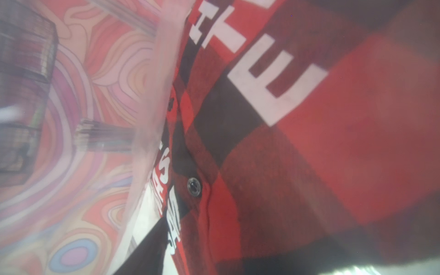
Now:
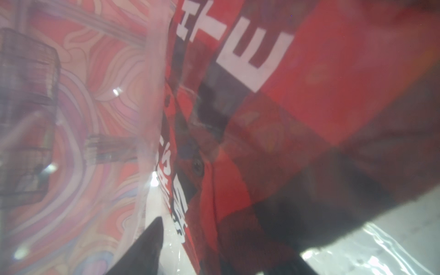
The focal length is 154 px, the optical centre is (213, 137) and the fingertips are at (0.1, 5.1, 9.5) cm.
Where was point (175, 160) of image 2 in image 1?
[171, 171]
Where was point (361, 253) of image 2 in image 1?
out of view
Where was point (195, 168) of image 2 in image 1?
[191, 187]
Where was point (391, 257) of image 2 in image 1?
out of view
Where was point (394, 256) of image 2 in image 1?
out of view
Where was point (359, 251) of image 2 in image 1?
out of view
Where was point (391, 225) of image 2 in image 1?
out of view
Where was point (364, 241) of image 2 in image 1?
out of view
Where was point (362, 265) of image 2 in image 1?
out of view
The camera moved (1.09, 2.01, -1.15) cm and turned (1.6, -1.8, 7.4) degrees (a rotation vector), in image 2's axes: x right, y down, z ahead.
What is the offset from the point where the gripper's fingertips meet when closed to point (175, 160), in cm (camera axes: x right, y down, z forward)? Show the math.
Same point in image 1: (171, 171)
Lens distortion: small
Corrected for the turn = (171, 171) rotated by (-1.6, 1.8, -7.4) degrees = (181, 180)
Parallax in y = 180 - 160 = 20 px
Pixels from centre = 180 - 137 = 43 px
Depth = (focal length · move down - pixels from centre · move ahead) / parallax = (154 · 2.01 - 43 · (-1.15)) / 20 = (309.54 - (-49.45)) / 20 = 358.99 / 20 = 17.9 cm
Right of the camera ≈ -4.4 cm
Down from the camera ≈ 2.5 cm
Offset = (right, down, depth) - fingertips = (-4.4, 2.5, 17.9) - (0.1, 5.1, 9.5) = (-4.5, -2.6, 8.4) cm
Between the fingers? no
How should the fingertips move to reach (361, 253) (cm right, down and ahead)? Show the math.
Same point in image 1: out of view, so can't triangulate
Estimated depth ≈ 12.3 cm
Right of the camera ≈ 11.9 cm
Down from the camera ≈ 8.6 cm
Offset = (right, down, depth) - fingertips = (11.9, 8.6, 12.3) - (0.1, 5.1, 9.5) = (11.8, 3.5, 2.8) cm
Between the fingers? no
